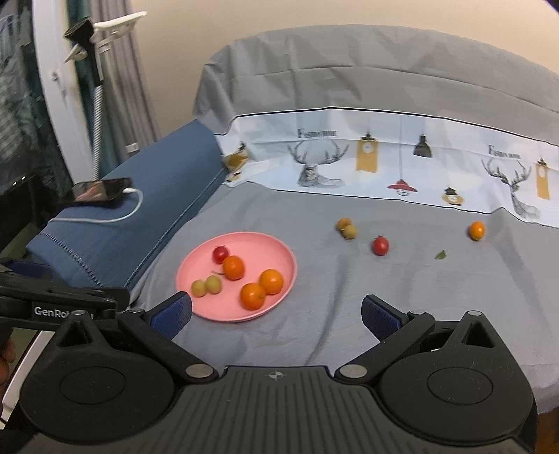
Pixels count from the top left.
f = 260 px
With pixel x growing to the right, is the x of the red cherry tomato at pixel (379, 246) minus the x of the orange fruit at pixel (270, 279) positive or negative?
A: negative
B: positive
B
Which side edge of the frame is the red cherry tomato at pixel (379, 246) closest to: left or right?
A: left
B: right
B
